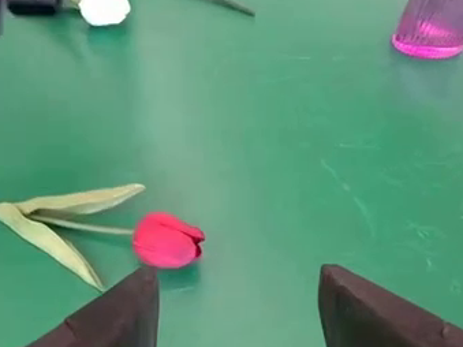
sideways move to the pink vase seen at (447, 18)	0.205 m to the right
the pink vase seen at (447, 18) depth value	0.383 m
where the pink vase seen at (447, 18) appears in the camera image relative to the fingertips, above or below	above
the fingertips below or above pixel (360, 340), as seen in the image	above
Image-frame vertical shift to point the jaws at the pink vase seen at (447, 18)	up
